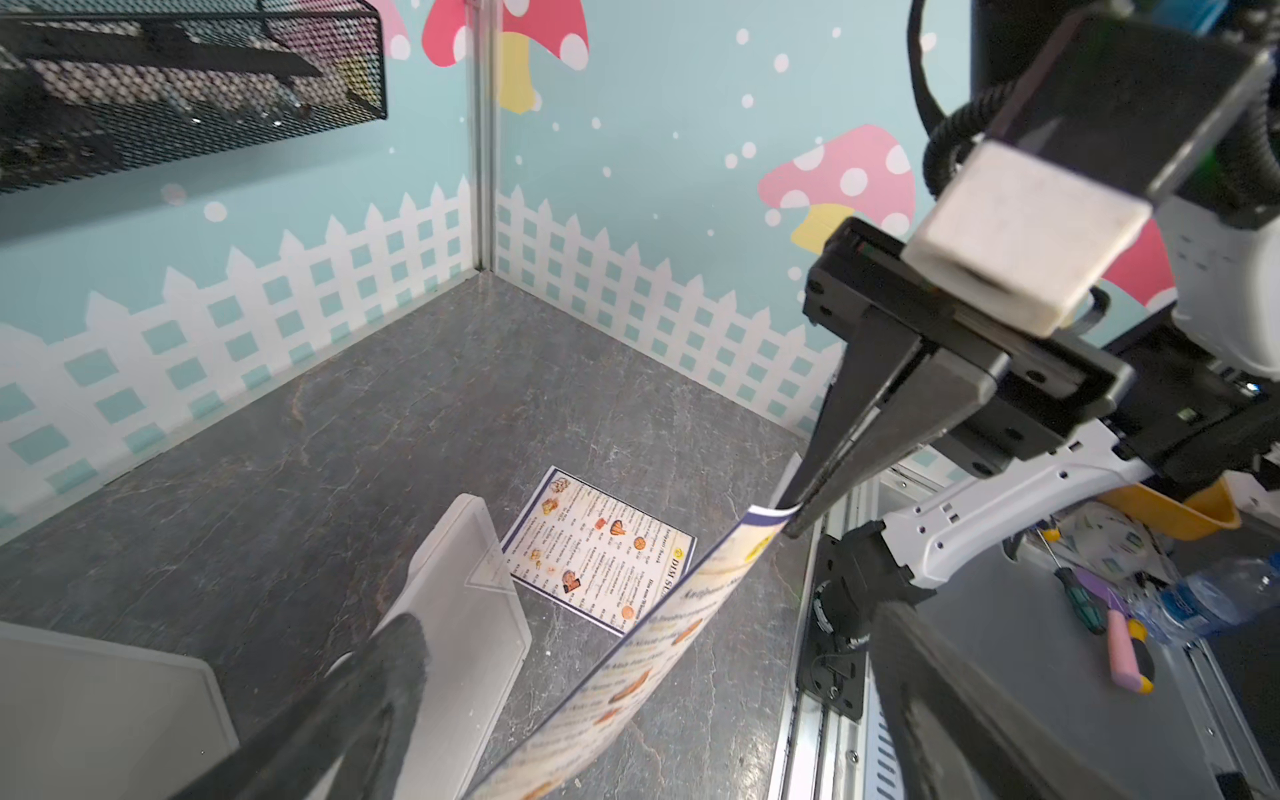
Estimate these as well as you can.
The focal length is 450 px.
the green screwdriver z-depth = 622 mm.
